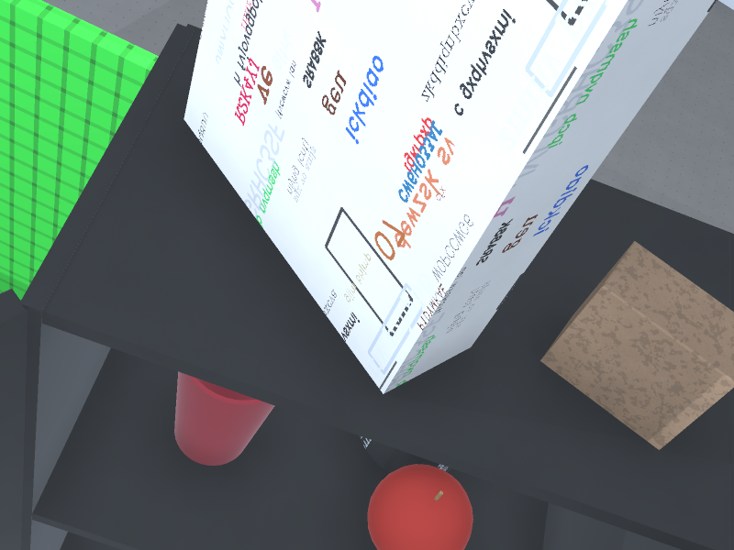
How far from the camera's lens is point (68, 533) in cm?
88.5

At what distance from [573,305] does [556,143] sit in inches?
8.34

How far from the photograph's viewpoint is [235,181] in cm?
52.1

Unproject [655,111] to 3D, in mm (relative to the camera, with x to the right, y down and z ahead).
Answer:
(821, -466, 2874)

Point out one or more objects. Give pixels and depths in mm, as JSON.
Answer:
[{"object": "box", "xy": [648, 347], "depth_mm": 469}]

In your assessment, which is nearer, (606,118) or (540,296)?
(606,118)

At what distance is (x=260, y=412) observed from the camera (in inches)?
24.60

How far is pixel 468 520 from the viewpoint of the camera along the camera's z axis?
26.21 inches

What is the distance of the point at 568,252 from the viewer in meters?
0.567

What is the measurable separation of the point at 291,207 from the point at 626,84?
0.191m

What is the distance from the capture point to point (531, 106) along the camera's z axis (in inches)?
13.19

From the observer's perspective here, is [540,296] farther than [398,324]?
Yes

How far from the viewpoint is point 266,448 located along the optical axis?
715 millimetres

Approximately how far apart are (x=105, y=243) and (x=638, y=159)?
242.7 cm

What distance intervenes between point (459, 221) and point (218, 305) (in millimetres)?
147

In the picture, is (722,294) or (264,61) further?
(722,294)

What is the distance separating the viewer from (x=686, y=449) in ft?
1.680

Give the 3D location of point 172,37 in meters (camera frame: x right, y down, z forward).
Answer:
(-0.111, -0.136, 0.575)
